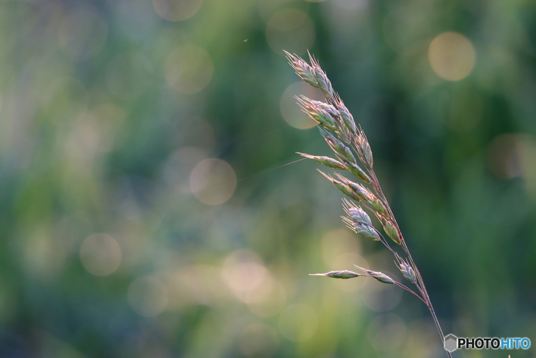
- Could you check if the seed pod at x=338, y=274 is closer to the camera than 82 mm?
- No.
